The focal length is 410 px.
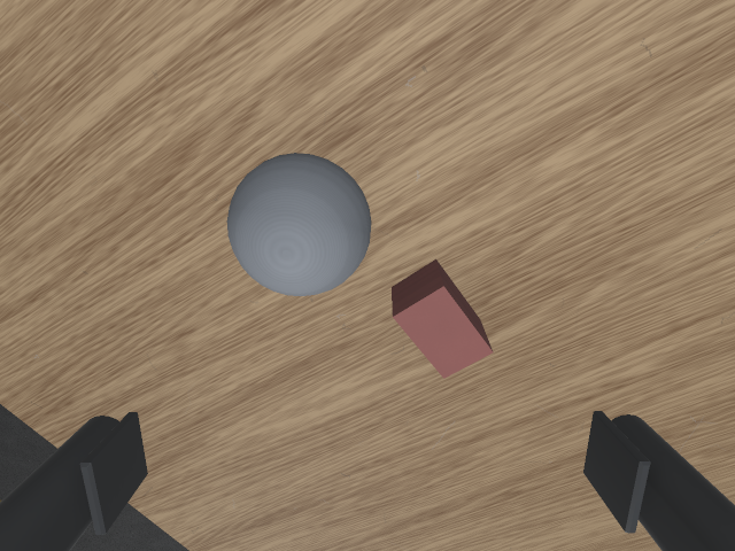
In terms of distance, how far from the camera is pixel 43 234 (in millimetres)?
203

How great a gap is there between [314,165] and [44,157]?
13.4 cm

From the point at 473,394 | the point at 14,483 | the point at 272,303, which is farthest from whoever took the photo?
the point at 14,483

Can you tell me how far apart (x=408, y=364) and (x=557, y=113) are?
14.3cm

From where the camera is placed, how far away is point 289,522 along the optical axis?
29.8 cm

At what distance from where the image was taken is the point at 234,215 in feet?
0.483

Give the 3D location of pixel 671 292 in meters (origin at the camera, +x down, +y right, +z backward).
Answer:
(0.008, 0.152, -0.206)

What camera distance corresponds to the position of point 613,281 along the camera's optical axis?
0.204m

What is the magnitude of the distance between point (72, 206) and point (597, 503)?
0.359 metres

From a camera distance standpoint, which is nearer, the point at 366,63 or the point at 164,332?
the point at 366,63

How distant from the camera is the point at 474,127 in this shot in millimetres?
175

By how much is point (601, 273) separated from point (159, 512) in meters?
0.331

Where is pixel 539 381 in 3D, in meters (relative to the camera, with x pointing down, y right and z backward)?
(0.060, 0.097, -0.233)

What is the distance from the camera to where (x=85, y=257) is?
20.8 cm

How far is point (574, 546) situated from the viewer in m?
0.299

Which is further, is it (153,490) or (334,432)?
(153,490)

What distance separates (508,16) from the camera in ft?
0.513
